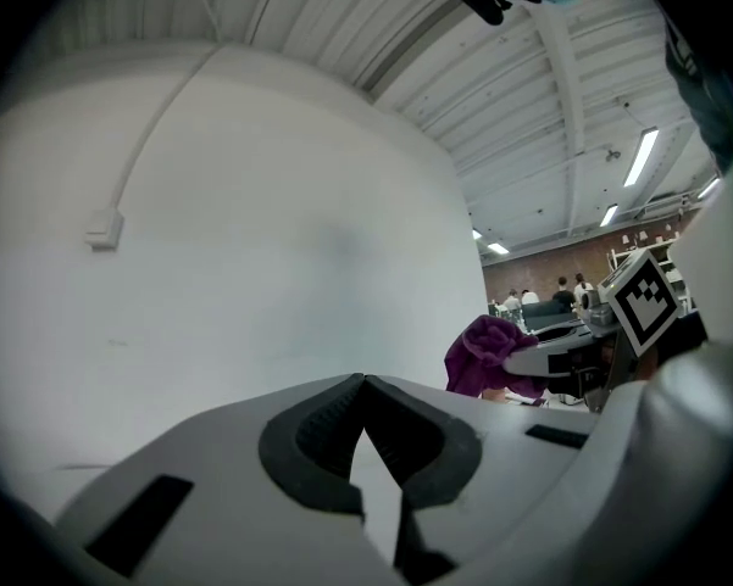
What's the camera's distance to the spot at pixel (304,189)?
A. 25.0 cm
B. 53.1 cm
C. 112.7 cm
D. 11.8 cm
B. 53.1 cm

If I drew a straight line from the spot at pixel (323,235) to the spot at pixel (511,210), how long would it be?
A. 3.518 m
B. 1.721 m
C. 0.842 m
A. 3.518 m

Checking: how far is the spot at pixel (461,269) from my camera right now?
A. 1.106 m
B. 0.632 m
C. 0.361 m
A. 1.106 m

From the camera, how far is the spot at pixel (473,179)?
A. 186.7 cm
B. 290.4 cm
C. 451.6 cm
A. 186.7 cm

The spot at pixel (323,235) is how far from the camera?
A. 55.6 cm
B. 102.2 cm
A. 55.6 cm

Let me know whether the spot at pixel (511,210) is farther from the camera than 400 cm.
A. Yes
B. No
B. No

